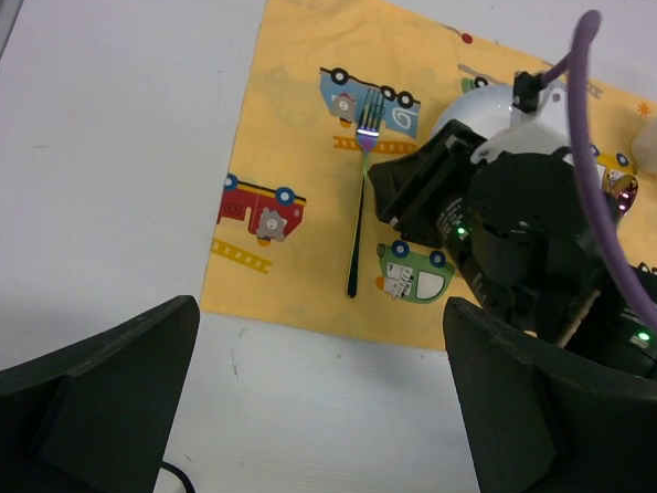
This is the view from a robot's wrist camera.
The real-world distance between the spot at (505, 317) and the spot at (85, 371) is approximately 24 centimetres.
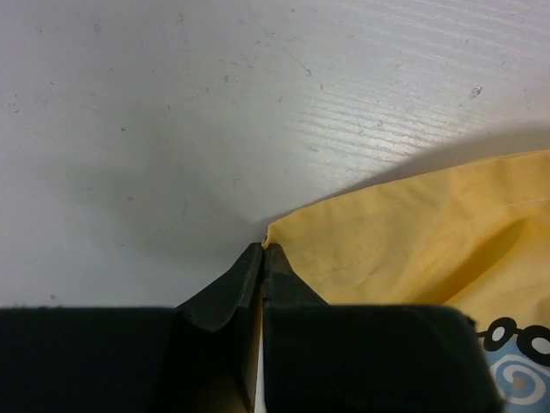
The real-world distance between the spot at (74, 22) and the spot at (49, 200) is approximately 7 centimetres.
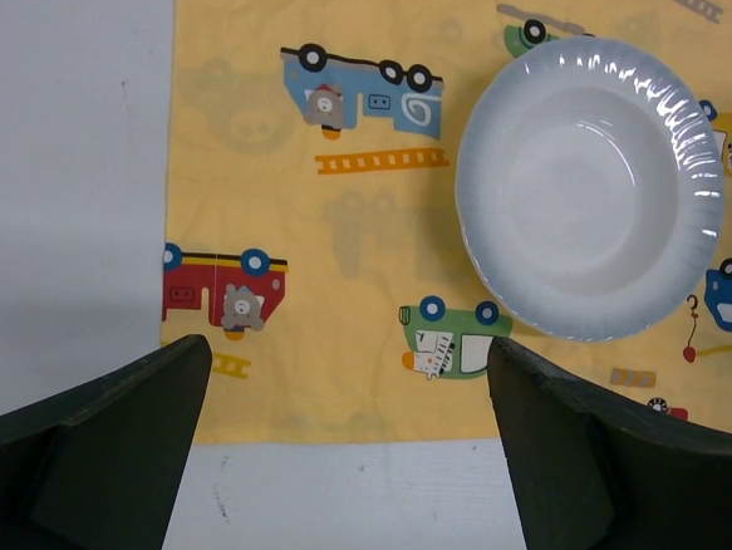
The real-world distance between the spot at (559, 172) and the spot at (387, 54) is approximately 15 centimetres.
